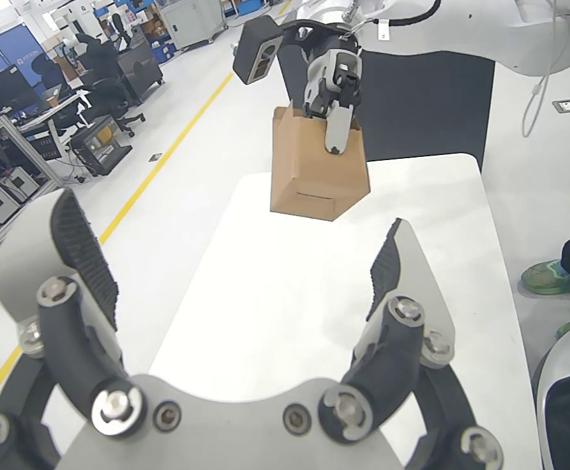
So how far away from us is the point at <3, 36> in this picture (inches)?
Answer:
192.1 inches
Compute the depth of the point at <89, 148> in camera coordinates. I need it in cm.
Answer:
254.4 centimeters
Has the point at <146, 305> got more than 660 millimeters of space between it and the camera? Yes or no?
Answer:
yes
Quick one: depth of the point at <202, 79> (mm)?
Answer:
3801 millimeters
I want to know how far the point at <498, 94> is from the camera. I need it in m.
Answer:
1.938 meters
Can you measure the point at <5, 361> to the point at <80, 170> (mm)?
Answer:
2002 millimeters
